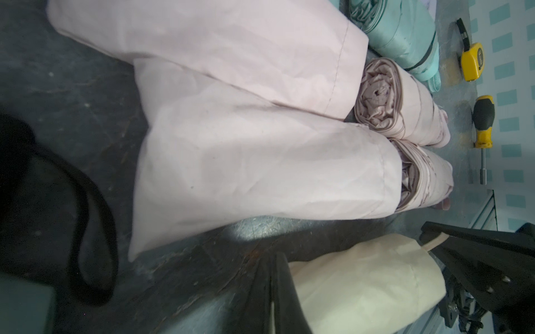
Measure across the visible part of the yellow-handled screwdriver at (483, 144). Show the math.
Physical size ≈ 18.1 cm
Edge pixels: (483, 95), (483, 184)
Size in the image = 184 − 95 = 89 px
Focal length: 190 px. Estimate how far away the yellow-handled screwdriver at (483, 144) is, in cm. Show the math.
Distance from the camera = focal length × physical size / size in the image = 190 × 18.1 / 89 = 38.6 cm
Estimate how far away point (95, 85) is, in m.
0.09
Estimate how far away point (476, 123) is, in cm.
40.7
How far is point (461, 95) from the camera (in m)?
0.38
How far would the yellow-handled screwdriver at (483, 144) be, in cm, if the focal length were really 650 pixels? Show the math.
Distance from the camera = focal length × physical size / size in the image = 650 × 18.1 / 89 = 132.2 cm
